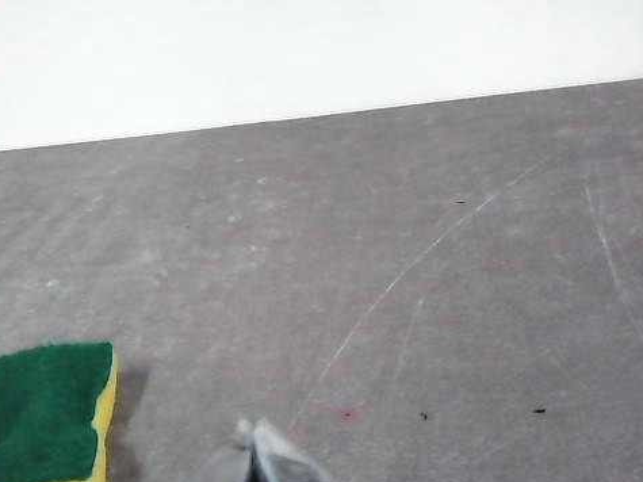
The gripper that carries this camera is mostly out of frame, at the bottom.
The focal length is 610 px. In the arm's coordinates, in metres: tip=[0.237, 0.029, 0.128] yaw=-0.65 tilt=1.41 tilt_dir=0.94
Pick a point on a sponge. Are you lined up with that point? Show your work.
Sponge: at (37, 479)
Where the gripper would land if lowered vertically: below the picture
Gap right in the picture: about -0.101 m
Gap up in the picture: about 0.098 m
Picture right, in the arm's axes = (cos(yaw), sin(yaw)) = (cos(-0.65), sin(-0.65)) = (0.796, -0.605)
Picture up, in the arm's axes = (-sin(yaw), cos(yaw)) = (0.605, 0.796)
Move = gap right * picture right + gap up * picture up = -0.101 * (0.796, -0.605) + 0.098 * (0.605, 0.796) = (-0.021, 0.139) m
Target = tip + move = (0.237, 0.029) + (-0.021, 0.139) = (0.216, 0.168) m
Length of the move = sqrt((-0.021)^2 + 0.139^2) = 0.141 m
Lined up (within 0.02 m)? 0.141 >= 0.02, so no
